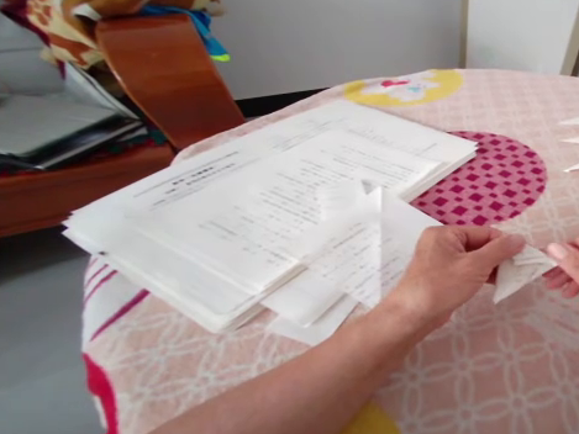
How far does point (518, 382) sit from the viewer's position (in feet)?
0.830

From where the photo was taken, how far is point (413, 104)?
1.965 feet

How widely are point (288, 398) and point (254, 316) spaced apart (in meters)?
0.127

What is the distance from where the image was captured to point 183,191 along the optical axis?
52.4 centimetres

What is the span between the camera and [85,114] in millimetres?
1016

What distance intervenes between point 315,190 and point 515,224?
0.747 ft

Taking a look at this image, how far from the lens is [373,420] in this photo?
27.7 cm

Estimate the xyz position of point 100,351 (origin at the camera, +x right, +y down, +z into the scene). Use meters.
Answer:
(-0.129, 0.137, 0.407)

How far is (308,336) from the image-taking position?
34.4 centimetres

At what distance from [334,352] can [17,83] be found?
1181 mm

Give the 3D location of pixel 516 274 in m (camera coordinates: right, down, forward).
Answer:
(0.160, 0.061, 0.262)

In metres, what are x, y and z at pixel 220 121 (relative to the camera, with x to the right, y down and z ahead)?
(-0.120, -0.248, 0.901)

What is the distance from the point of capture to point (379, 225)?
0.400 m

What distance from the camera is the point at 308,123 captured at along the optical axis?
1.935ft

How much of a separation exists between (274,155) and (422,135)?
0.619ft

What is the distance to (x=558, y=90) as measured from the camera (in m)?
0.555
